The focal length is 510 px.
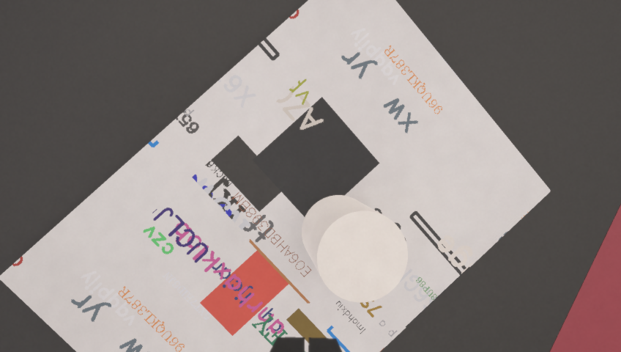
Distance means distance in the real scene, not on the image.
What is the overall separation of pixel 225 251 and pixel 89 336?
69 mm

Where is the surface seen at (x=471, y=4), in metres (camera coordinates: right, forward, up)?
(0.077, 0.247, 0.083)

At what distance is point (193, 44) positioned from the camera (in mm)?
232

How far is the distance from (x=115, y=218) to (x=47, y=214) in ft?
0.113

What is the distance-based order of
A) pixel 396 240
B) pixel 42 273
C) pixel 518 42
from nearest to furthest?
pixel 396 240, pixel 42 273, pixel 518 42

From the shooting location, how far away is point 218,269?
0.229 meters

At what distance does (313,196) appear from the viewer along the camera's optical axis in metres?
0.232

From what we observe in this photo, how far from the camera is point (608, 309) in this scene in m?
1.308

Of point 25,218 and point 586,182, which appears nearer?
point 25,218

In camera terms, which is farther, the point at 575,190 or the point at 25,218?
the point at 575,190

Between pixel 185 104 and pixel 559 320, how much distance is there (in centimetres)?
21.7

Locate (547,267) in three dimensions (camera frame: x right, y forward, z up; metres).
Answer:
(0.121, 0.263, -0.047)

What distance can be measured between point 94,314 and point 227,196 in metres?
0.077

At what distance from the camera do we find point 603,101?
26.0 centimetres

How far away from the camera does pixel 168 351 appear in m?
0.229

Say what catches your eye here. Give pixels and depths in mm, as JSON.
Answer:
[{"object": "book", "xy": [255, 182], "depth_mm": 228}, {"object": "cylinder", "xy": [354, 248], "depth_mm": 184}]

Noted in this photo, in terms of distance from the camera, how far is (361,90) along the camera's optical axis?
0.758 feet

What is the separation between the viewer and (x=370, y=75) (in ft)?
0.758
